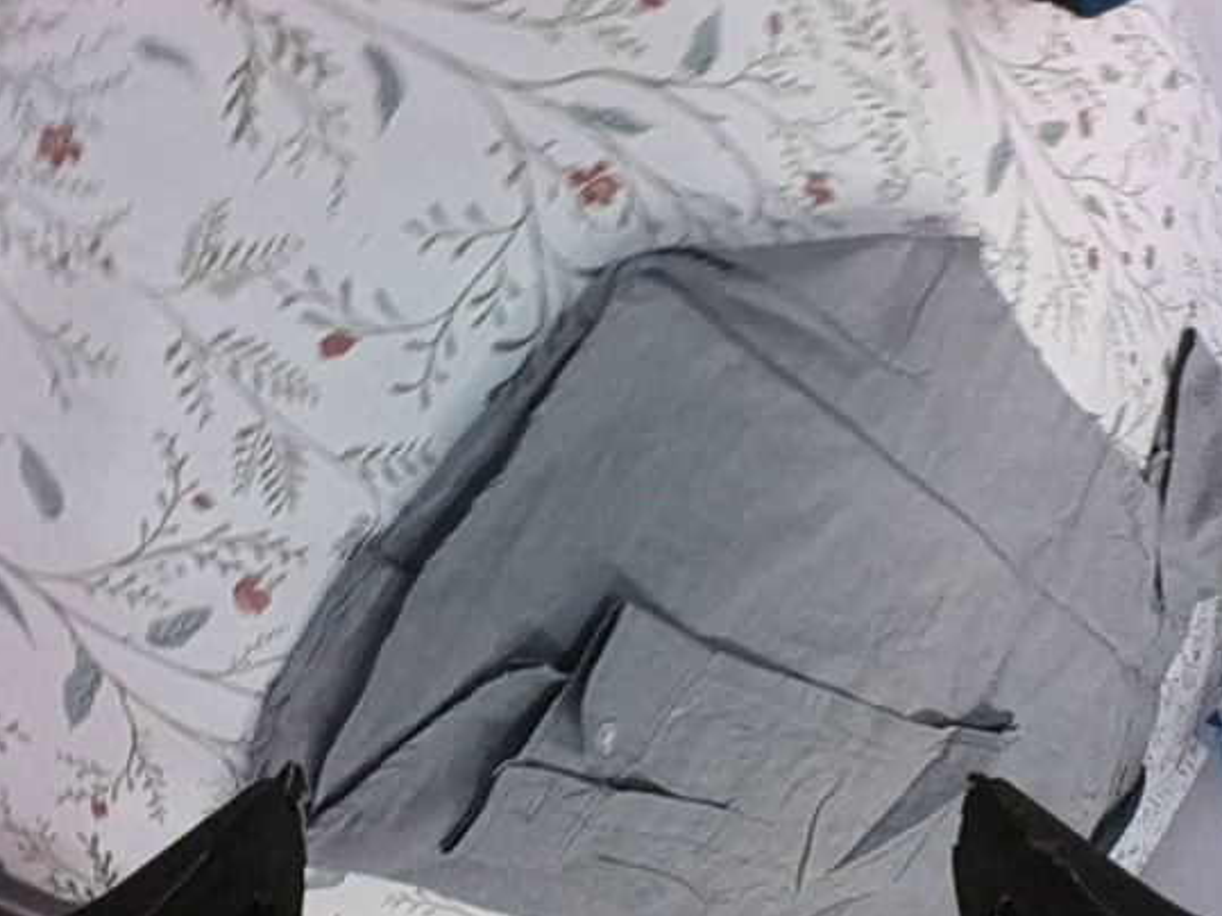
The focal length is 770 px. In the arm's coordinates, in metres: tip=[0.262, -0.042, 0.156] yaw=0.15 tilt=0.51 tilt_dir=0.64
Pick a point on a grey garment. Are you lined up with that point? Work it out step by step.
Grey garment: at (787, 554)
Going straight down, the gripper lands at: (405, 516)
Error right in the image ≈ 0.143 m
Error up in the image ≈ -0.035 m
Image right, in the arm's axes = (cos(yaw), sin(yaw)) = (cos(0.15), sin(0.15)) = (0.989, 0.149)
Image up, in the arm's axes = (-sin(yaw), cos(yaw)) = (-0.149, 0.989)
Move = error right × image right + error up × image up = 0.143 × (0.989, 0.149) + (-0.035) × (-0.149, 0.989) = (0.147, -0.013) m
New position = tip + move = (0.262, -0.042) + (0.147, -0.013) = (0.409, -0.055) m
Distance to move = √(0.147² + (-0.013)²) = 0.148 m
Lined up (within 0.02 m)? 0.148 ≥ 0.02, so no
